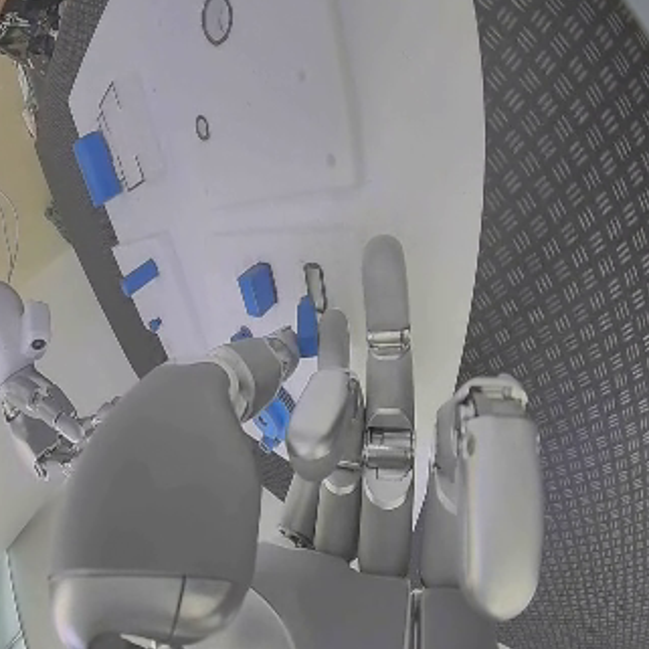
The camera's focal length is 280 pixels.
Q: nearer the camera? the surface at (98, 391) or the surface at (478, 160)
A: The surface at (478, 160)
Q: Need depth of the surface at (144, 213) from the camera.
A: Around 220 millimetres
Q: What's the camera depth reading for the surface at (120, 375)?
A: Around 1298 millimetres
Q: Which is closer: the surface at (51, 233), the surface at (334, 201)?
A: The surface at (334, 201)
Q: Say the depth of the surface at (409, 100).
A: Around 90 millimetres
